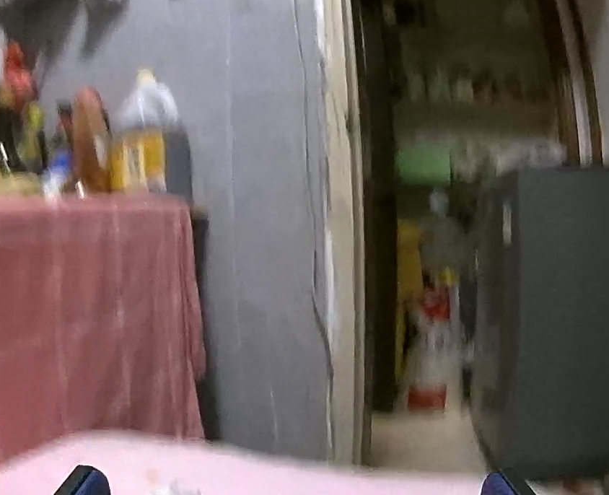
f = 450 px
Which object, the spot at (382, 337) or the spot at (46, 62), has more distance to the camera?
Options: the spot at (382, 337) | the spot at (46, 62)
the spot at (382, 337)
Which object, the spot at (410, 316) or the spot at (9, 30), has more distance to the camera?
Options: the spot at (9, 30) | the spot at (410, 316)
the spot at (410, 316)
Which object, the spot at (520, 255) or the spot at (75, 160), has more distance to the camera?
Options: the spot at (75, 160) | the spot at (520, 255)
the spot at (520, 255)
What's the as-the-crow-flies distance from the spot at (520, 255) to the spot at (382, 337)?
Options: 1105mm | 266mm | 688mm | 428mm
688mm
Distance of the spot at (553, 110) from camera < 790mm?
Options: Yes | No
No
